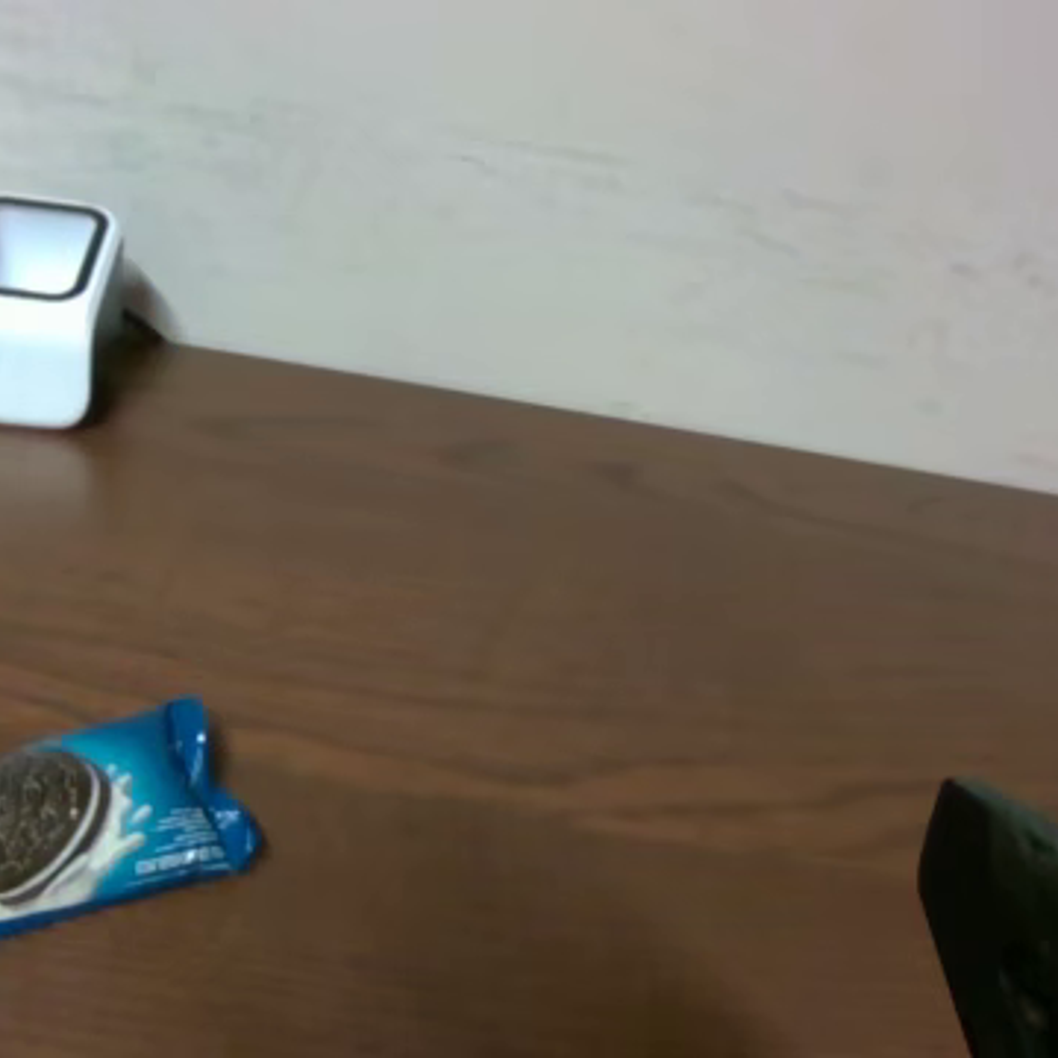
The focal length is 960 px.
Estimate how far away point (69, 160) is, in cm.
55.9
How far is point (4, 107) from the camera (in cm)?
54.6
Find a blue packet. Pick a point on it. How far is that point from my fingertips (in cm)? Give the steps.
Where the fingertips would meet: pixel (427, 875), depth ≈ 9.5 cm
Blue packet: pixel (101, 821), depth ≈ 25.5 cm
Forward = object depth - fingertip depth = 25.5 - 9.5 = 16.0 cm
Right of the fingertips ≈ -8.8 cm
Down from the fingertips ≈ 4.5 cm
Straight-line distance = √(forward² + right² + down²) = √(16.0² + (-8.8)² + 4.5²) = 18.8 cm
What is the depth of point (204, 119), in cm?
54.3
